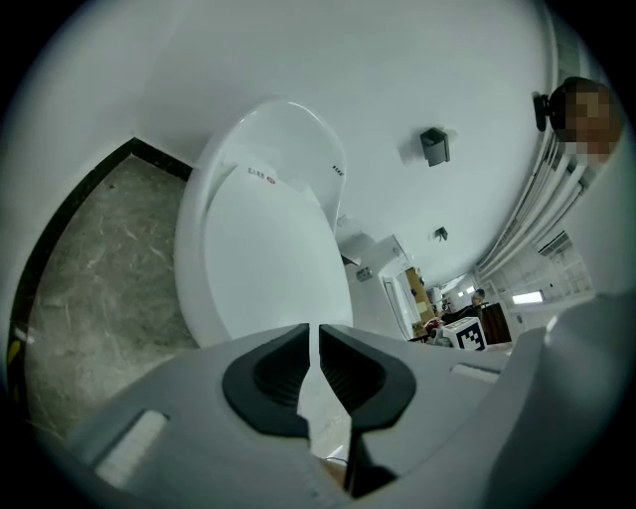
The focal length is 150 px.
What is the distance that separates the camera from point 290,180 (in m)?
0.406

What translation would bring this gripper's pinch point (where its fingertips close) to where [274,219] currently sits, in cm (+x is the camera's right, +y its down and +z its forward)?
(-9.0, -11.7, 16.9)

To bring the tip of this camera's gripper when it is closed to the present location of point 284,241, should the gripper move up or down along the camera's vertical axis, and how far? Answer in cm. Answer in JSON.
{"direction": "up", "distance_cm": 7.5}

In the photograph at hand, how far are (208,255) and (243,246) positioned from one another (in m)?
0.056

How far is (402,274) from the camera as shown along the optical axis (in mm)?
1645

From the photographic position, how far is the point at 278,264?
10.03 inches

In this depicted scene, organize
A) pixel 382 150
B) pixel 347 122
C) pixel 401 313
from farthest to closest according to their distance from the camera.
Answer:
pixel 401 313, pixel 382 150, pixel 347 122

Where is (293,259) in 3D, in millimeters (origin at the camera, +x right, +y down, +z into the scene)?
(-46, 15, 286)

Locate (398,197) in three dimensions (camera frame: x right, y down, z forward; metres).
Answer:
(0.562, -0.380, 0.933)

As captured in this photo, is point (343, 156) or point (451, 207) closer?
point (343, 156)

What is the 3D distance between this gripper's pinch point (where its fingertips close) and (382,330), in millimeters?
1044

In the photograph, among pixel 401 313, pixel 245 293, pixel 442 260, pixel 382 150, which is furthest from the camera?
pixel 442 260

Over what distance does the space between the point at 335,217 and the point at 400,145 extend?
0.576 metres

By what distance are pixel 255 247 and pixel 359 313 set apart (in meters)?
1.033

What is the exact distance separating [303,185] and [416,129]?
68.8cm

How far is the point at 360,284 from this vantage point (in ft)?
3.557

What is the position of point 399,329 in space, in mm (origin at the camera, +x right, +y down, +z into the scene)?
(528, 499, 834)

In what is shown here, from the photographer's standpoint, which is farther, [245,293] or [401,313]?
[401,313]

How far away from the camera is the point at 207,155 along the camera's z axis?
0.201 metres

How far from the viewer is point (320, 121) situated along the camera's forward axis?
31.1cm

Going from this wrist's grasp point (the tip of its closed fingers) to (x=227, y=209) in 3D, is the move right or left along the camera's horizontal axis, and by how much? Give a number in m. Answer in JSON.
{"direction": "left", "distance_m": 0.148}

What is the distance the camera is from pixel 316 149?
14.44 inches

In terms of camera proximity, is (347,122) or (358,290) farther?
(358,290)

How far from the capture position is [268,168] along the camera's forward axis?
1.112ft

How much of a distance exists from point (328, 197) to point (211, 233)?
405 millimetres

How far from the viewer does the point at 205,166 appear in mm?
196

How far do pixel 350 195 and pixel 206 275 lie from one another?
86.7 cm
